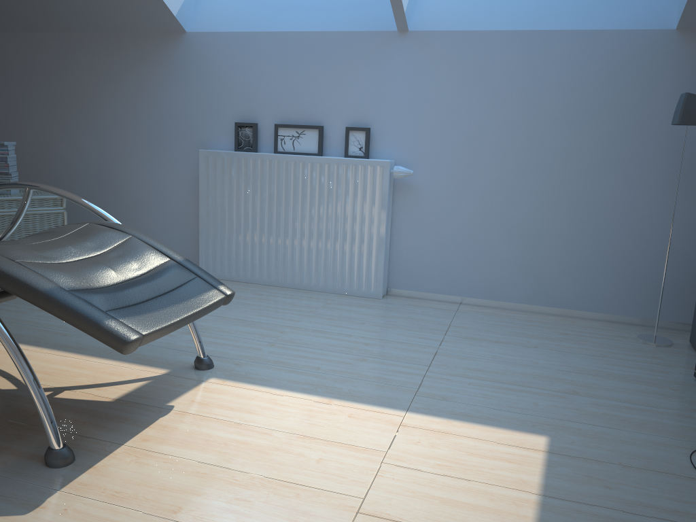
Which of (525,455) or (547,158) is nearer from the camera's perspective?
(525,455)

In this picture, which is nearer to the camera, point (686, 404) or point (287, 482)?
point (287, 482)

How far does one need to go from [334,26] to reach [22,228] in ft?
6.84

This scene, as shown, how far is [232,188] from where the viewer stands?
3.66 metres

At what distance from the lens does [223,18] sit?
12.0 feet

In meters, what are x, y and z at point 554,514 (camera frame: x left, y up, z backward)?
(-0.52, -0.64, -1.52)

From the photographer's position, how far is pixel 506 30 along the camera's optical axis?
3167 millimetres

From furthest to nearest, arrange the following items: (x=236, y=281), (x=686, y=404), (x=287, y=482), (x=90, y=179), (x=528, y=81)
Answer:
(x=90, y=179), (x=236, y=281), (x=528, y=81), (x=686, y=404), (x=287, y=482)

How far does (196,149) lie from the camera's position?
3.83 meters

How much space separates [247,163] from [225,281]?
746 mm

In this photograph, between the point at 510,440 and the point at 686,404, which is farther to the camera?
the point at 686,404

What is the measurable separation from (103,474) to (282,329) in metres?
1.33

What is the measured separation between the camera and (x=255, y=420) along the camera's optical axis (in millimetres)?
1944

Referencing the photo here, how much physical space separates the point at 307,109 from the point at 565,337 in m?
1.92

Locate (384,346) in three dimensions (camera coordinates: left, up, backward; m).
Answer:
(-0.16, -0.38, -2.70)

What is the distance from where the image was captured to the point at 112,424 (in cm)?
187

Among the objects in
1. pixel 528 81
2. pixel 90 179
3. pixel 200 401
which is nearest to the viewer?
pixel 200 401

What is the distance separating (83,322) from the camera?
1.62 metres

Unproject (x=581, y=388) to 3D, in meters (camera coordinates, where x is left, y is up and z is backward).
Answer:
(-0.90, -0.49, -2.33)

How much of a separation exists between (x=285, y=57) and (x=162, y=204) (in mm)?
1259

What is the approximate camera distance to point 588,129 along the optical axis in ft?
10.3

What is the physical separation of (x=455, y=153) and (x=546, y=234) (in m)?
0.66

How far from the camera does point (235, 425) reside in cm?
190
